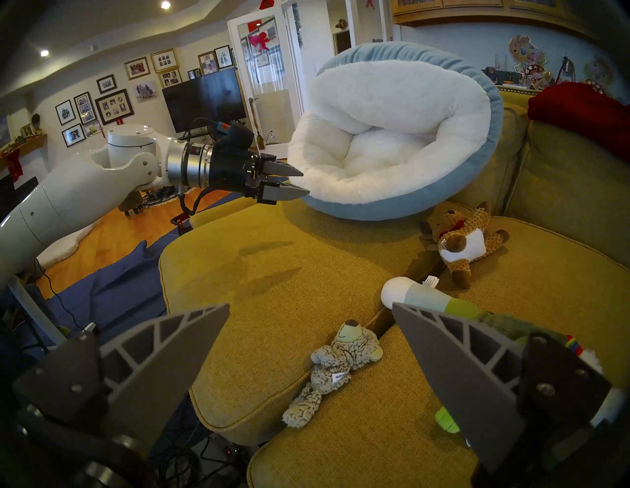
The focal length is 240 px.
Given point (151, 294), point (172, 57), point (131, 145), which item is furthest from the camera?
point (172, 57)

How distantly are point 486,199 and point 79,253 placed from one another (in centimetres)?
349.9

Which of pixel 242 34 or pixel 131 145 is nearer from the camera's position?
pixel 131 145

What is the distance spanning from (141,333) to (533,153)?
0.758m

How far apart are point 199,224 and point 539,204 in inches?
38.54

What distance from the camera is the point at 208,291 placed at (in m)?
0.443

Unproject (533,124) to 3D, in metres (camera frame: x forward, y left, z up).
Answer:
(0.465, -0.539, 0.284)

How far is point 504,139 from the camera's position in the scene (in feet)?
1.644

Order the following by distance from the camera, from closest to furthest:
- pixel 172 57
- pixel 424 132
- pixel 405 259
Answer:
pixel 405 259
pixel 424 132
pixel 172 57

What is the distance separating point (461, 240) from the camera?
0.323 m

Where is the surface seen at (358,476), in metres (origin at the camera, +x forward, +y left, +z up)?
(0.197, -0.047, -0.233)

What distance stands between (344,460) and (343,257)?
1.034 ft

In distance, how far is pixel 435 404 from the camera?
0.234 meters

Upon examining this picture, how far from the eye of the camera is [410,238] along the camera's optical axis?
1.572 feet

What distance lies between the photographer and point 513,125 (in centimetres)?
48.8

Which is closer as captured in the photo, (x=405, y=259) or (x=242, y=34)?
(x=405, y=259)

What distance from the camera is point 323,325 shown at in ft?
1.166

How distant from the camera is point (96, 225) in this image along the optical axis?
2839 mm

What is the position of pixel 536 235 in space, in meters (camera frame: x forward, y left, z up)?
(0.412, -0.454, 0.013)

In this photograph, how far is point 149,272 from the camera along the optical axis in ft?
5.554

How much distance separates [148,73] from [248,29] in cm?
222.0

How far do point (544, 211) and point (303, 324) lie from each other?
0.581 metres

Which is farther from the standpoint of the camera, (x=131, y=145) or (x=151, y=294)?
(x=151, y=294)
